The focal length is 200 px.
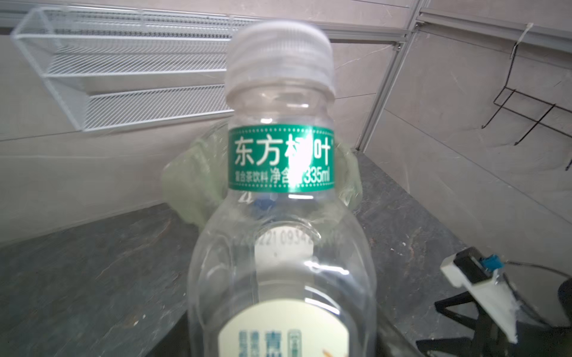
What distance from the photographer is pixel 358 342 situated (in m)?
0.057

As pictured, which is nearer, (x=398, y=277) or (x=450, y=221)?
(x=398, y=277)

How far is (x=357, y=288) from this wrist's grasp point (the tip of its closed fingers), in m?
0.044

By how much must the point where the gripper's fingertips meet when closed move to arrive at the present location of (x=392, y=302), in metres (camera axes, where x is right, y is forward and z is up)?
(0.245, 0.365, -0.237)

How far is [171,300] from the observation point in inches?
16.23

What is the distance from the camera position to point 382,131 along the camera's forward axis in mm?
822

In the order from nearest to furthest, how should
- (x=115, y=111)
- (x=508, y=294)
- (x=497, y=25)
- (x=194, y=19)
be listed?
(x=508, y=294)
(x=115, y=111)
(x=194, y=19)
(x=497, y=25)

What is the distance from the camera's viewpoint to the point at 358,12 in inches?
21.45

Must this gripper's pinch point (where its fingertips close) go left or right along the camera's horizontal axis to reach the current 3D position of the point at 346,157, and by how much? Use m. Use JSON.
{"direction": "right", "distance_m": 0.104}

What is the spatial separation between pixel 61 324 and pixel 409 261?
76.1 centimetres

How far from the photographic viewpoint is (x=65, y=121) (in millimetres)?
397

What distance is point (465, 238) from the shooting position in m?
0.647

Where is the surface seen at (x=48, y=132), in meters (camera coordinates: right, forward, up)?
(-0.470, 0.396, 0.066)

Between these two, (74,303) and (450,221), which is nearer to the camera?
(74,303)

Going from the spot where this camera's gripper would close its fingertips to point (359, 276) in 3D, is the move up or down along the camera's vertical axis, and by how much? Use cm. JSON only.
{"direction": "up", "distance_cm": 2.0}

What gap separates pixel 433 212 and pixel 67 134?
1.041 meters

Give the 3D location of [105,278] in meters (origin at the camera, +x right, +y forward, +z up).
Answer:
(-0.386, 0.426, -0.218)

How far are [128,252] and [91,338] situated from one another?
0.496ft

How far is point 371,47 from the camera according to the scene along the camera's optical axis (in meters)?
0.635

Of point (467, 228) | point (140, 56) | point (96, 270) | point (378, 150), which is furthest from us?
point (378, 150)

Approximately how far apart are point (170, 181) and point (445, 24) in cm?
77.8

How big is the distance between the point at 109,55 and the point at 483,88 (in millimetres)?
837

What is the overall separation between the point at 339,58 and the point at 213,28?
369 mm

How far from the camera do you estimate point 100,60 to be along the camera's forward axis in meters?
0.300

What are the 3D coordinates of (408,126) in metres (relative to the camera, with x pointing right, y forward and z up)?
(0.444, 0.729, 0.144)

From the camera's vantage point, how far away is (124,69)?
0.969ft

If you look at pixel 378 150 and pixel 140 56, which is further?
pixel 378 150
